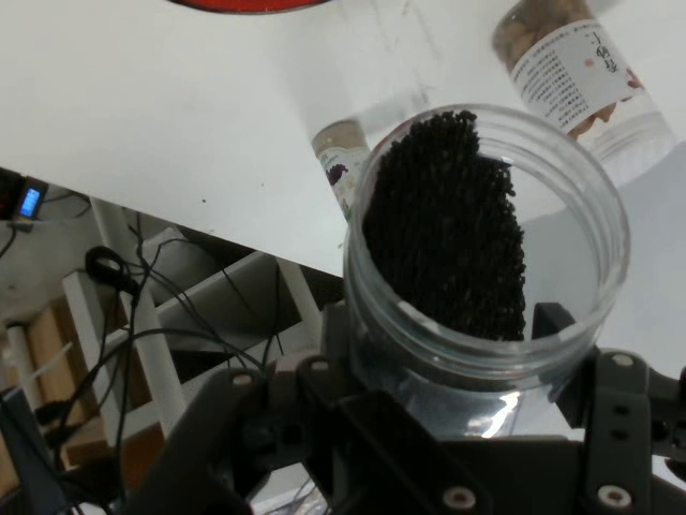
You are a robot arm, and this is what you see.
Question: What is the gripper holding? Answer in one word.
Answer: Jar

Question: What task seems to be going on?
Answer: The gripper seems to be tilting an open container of small black grains, perhaps to pour them out.

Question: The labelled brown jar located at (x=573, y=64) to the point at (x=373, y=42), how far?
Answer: 0.120 m.

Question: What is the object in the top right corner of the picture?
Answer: It is a clear container with a white label and brown pieces inside.

